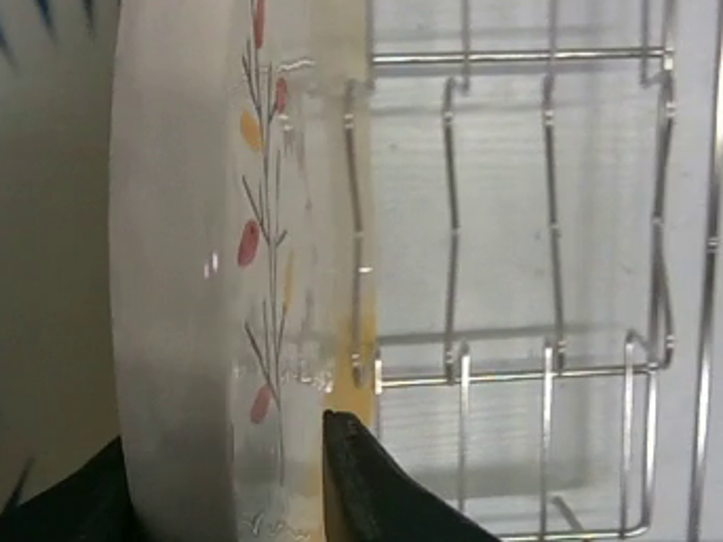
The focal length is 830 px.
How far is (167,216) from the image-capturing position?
9.2cm

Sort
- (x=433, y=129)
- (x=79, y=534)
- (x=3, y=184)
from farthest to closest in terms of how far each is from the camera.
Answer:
(x=433, y=129), (x=3, y=184), (x=79, y=534)

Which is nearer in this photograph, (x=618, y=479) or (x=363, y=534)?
(x=363, y=534)

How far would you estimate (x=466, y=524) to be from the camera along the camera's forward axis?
92 mm

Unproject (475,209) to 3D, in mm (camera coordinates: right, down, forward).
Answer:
(41, -22, 306)

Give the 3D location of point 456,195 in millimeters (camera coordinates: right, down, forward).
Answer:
(33, -27, 304)

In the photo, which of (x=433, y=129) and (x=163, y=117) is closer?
(x=163, y=117)

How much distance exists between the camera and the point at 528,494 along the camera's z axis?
324mm

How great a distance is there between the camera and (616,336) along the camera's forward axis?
0.322m

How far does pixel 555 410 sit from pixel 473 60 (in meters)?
0.134

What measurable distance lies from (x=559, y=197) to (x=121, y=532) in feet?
0.808

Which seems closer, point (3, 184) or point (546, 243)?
point (3, 184)

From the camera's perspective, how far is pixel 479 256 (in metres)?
0.309

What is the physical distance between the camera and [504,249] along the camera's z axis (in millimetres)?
310

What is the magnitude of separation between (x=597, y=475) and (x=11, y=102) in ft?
0.863

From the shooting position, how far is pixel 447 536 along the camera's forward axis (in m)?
0.087

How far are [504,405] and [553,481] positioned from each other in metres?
0.038

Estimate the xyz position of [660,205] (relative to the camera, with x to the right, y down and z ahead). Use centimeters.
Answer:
(10.9, -2.3, 31.6)

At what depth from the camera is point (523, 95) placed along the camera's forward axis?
0.304m

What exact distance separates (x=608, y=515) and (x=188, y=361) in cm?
28.0

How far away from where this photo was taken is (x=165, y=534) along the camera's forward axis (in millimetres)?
97

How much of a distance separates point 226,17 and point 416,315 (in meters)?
0.222

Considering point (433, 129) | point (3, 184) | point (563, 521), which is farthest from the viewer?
point (563, 521)
